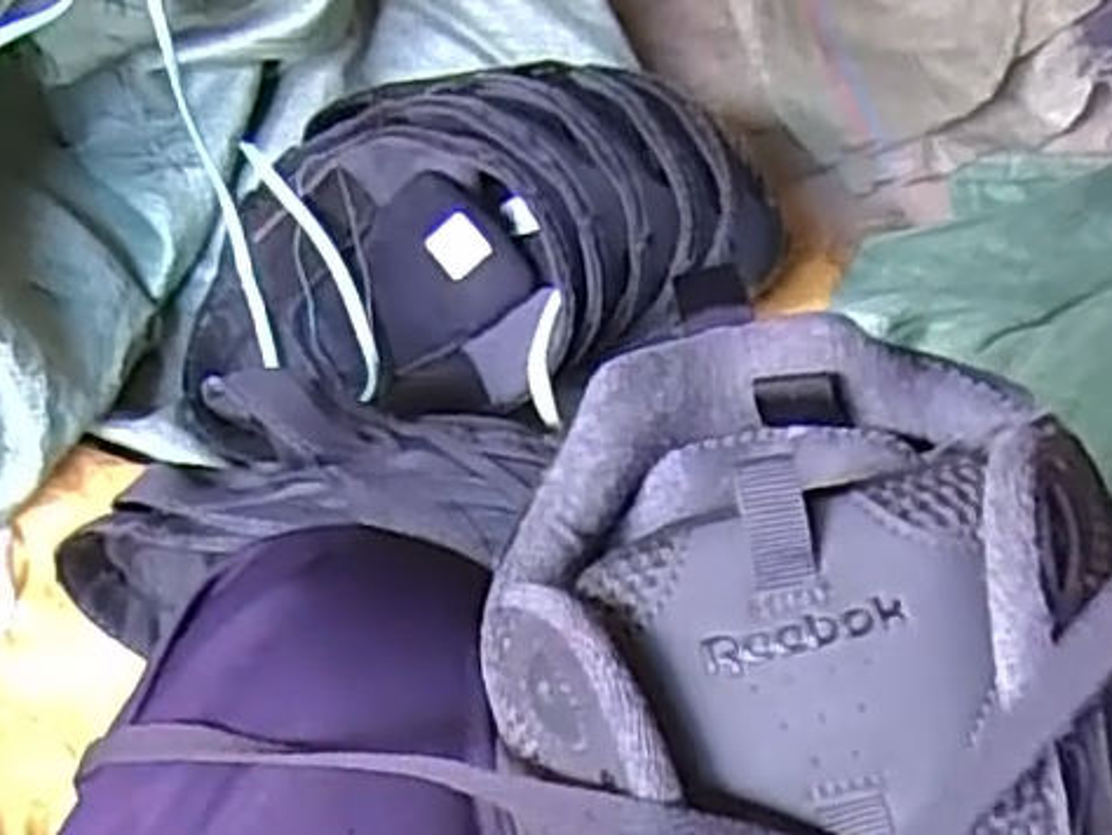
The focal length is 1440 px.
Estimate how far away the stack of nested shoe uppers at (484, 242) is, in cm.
76.4
